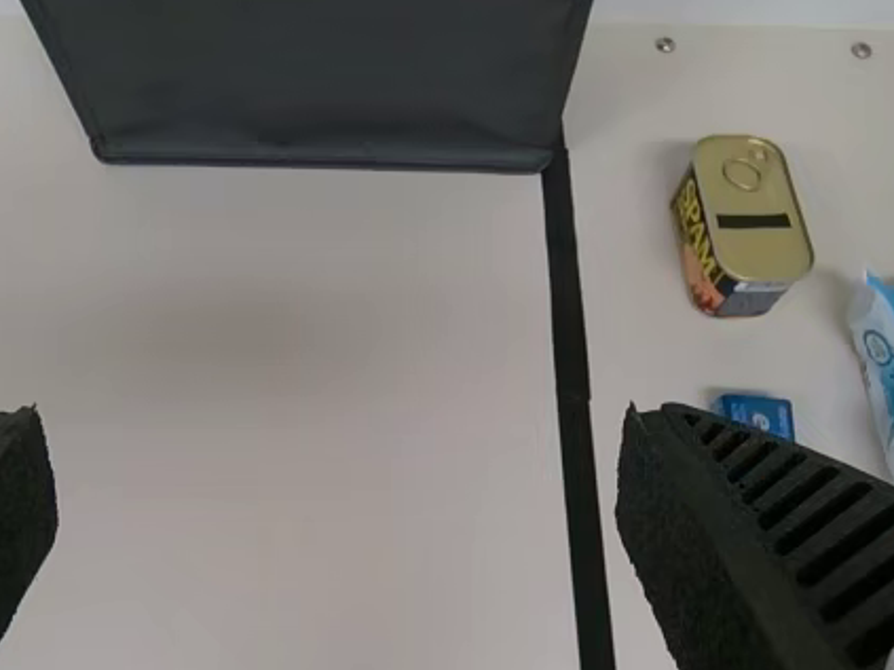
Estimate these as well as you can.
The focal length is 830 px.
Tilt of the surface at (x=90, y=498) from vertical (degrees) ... 90°
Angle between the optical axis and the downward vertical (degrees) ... 28°
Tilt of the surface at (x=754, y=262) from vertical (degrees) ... 88°
